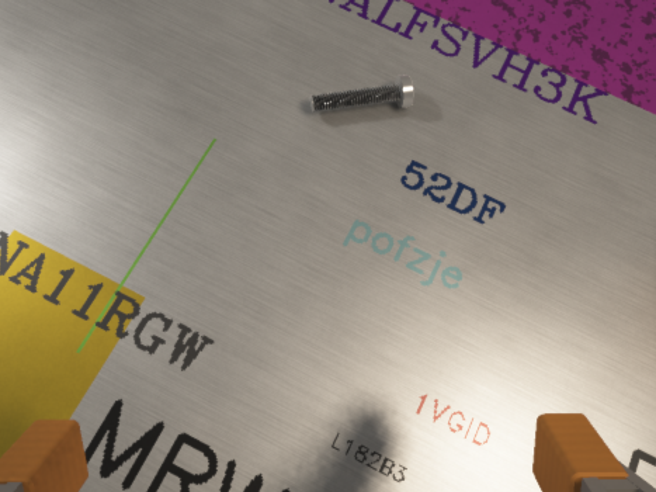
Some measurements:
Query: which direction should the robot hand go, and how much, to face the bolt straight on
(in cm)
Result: 1.6 to the right, 6.8 up
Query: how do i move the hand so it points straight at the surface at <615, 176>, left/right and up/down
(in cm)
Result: 10.7 to the right, 4.0 up
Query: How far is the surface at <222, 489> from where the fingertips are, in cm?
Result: 6.5
